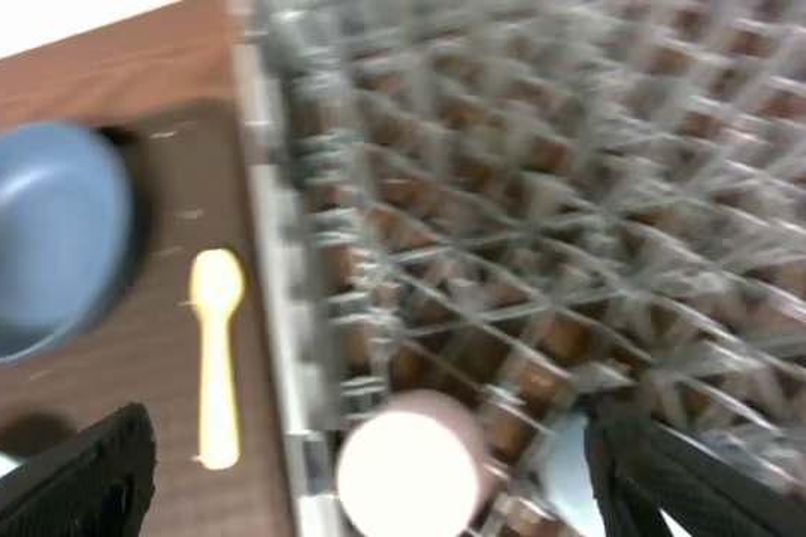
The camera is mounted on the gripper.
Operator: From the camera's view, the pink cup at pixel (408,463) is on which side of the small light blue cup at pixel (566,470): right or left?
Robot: left
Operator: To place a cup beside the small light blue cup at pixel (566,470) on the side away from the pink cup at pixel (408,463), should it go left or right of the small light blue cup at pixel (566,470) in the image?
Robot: right
